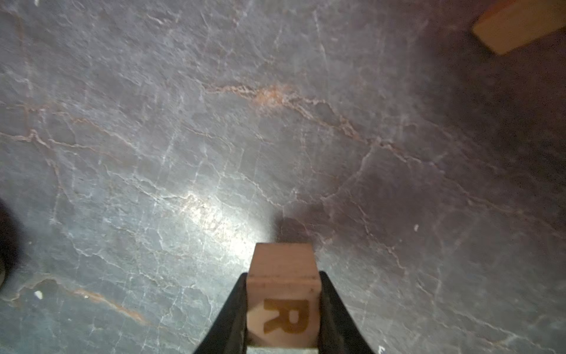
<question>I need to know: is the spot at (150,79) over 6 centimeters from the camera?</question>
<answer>Yes</answer>
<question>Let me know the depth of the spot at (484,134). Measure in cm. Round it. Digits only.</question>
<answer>10</answer>
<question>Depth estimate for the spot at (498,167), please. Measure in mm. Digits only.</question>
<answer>105</answer>
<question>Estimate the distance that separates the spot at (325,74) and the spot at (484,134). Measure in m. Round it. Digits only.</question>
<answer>0.09</answer>
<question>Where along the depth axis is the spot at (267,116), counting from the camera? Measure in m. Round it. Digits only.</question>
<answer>0.11</answer>
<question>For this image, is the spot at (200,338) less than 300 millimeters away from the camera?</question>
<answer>Yes</answer>
